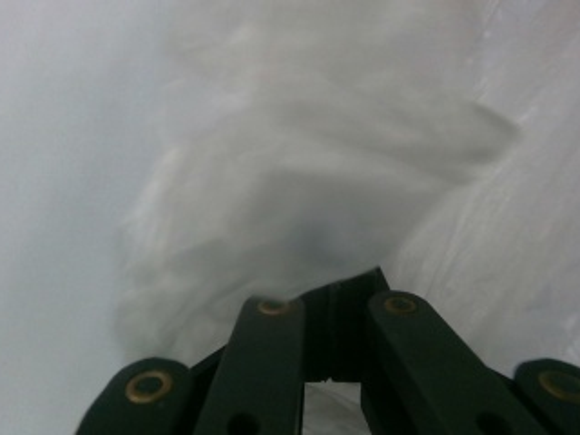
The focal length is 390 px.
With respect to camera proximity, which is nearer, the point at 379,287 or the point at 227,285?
the point at 379,287

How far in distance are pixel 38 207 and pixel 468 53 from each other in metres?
0.150

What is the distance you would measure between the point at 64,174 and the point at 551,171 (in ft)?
0.515

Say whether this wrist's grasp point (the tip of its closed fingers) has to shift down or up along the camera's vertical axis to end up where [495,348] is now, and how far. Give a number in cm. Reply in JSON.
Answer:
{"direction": "down", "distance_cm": 2.7}

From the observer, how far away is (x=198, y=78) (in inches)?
4.81

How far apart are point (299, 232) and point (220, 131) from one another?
0.121 ft

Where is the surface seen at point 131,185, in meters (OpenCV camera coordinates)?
(-0.052, -0.010, 0.127)

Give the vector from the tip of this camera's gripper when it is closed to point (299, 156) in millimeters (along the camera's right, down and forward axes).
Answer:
(-3, -24, -4)

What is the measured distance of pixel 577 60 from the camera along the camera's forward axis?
0.401ft

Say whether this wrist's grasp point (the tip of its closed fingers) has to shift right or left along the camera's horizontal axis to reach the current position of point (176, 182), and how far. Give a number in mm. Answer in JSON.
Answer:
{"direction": "left", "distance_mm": 39}

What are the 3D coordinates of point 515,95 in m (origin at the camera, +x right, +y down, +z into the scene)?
(0.070, -0.038, 0.124)

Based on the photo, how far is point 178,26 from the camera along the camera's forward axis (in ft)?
0.433

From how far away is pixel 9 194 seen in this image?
0.133 meters

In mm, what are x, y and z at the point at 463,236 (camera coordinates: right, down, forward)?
(44, 5, 101)

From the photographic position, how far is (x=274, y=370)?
2.26 inches

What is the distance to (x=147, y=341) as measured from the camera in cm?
10.9

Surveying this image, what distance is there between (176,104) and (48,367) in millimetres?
96

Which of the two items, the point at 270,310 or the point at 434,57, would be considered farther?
the point at 434,57

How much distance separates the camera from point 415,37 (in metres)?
0.124

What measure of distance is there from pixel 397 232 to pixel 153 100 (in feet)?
0.302

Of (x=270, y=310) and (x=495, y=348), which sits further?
(x=495, y=348)

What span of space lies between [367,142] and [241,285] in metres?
0.054

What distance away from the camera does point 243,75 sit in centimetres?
11.2

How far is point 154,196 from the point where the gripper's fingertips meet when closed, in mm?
48

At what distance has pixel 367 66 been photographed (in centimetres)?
10.5
